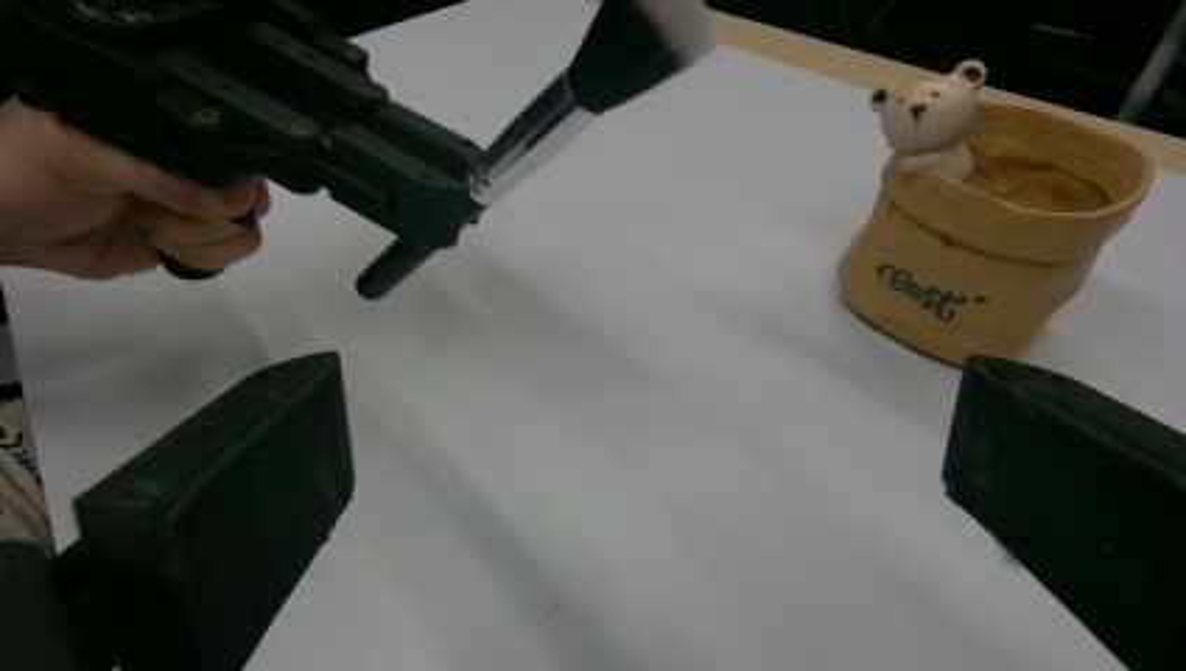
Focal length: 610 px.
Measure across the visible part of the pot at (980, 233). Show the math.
Physical span ≈ 9.9 cm
Edges: (904, 345), (1029, 107)
Span in pixels = √((1029 - 904)² + (345 - 107)²) = 269 px
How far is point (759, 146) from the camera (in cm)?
37.4
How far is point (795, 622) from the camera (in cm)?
18.1
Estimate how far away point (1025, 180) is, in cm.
23.9
